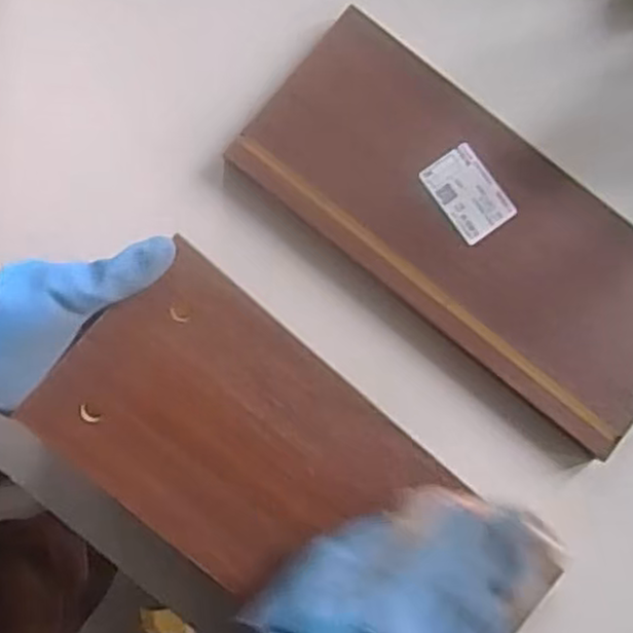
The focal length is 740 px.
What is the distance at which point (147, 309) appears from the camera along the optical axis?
1.413ft

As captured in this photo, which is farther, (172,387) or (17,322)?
(172,387)

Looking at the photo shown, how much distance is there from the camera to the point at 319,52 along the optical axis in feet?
1.650

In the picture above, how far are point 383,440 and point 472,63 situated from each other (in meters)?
0.277

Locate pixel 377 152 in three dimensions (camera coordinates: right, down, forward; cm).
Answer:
(4.2, -11.2, 49.9)

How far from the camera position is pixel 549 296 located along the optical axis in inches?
19.45

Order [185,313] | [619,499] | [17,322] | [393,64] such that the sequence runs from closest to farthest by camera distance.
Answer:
1. [17,322]
2. [185,313]
3. [393,64]
4. [619,499]

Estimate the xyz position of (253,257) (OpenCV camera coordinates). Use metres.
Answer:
(-0.044, -0.041, 0.516)

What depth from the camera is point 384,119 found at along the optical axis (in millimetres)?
495

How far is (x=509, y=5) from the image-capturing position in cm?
52.6

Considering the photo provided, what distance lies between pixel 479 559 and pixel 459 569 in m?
0.015

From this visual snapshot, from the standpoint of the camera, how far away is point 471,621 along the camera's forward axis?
17.50 inches

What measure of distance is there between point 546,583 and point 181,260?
0.303 m

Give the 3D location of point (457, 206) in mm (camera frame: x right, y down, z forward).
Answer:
(96, -75, 498)

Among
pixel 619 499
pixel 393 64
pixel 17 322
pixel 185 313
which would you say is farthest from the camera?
pixel 619 499

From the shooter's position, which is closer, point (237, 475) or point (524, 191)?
point (237, 475)

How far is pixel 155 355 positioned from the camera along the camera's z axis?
1.428 ft

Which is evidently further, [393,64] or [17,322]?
[393,64]

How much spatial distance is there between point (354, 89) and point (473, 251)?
0.447 feet

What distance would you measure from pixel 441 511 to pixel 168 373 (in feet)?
0.599

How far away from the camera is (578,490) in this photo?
753 mm

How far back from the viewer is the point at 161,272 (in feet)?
1.395

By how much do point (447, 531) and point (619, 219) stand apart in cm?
23.7
